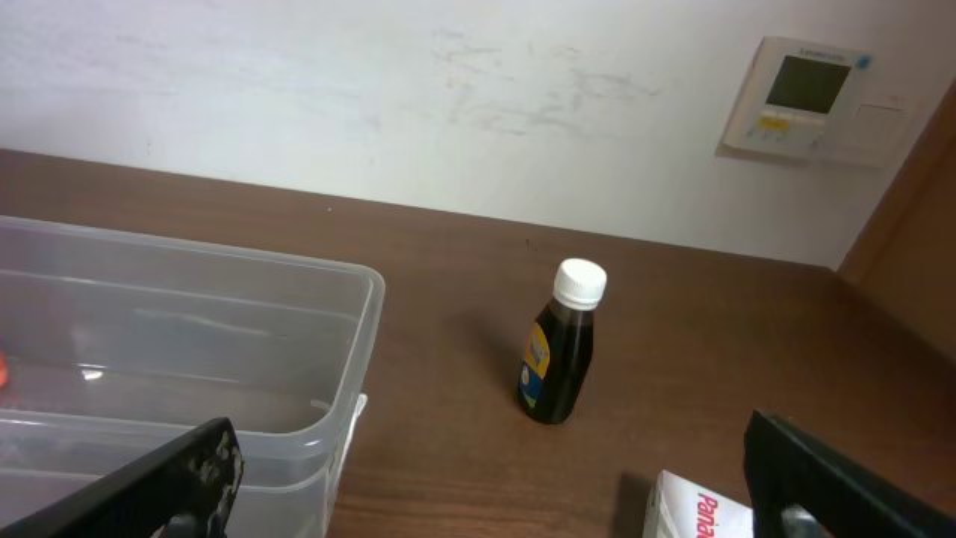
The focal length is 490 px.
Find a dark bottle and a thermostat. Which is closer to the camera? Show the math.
Dark bottle: at (556, 365), depth ≈ 31.3 cm
Thermostat: at (801, 109), depth ≈ 59.3 cm
Depths: 31.3 < 59.3
Closer to the camera: dark bottle
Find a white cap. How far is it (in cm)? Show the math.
Position in the image: (583, 277)
Opposite edges: (556, 276), (602, 292)
Span in the image = √((602 − 556)² + (292 − 276)²) = 49 px
Real span ≈ 2.9 cm
Distance from the camera = focal length × real span / span in the image = 490 × 2.9 / 49 = 29.0 cm
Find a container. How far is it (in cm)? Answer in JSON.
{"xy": [168, 334], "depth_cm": 29.6}
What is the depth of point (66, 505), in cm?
6.0
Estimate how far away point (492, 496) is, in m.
0.279
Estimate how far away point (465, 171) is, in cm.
61.7
